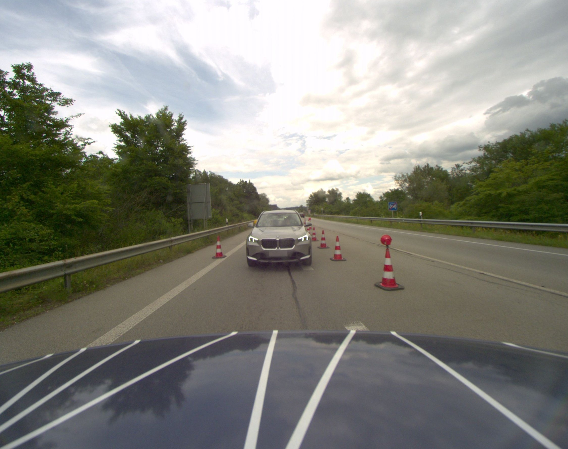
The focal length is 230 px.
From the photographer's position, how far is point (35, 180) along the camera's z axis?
6920mm

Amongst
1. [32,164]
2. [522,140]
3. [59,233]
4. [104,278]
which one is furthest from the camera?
[522,140]

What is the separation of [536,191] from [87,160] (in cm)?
2204

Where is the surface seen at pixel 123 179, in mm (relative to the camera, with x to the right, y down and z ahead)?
(-10302, -2853, 14230)

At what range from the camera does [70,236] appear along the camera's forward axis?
690cm

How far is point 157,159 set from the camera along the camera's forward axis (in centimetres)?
1444

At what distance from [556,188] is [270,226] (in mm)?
18898

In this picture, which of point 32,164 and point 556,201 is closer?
point 32,164

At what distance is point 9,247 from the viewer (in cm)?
488

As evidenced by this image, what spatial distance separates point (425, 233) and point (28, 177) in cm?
1856

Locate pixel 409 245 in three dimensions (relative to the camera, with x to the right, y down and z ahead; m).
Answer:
(5.65, 0.92, 10.71)

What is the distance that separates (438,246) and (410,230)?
7189 millimetres

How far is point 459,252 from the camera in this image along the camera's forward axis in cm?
872

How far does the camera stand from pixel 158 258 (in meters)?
7.90

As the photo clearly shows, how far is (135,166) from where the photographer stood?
1463 cm

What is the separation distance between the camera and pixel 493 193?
1502 cm

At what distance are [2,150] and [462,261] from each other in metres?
13.3

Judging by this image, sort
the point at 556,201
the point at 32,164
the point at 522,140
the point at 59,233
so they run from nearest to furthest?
the point at 32,164 < the point at 59,233 < the point at 556,201 < the point at 522,140

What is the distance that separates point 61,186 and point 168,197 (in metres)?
6.19

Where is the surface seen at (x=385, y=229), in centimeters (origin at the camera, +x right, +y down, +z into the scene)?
(807, 37, 1867)

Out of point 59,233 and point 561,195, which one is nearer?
point 59,233

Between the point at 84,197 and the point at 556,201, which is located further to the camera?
the point at 556,201

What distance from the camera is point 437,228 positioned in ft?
55.6
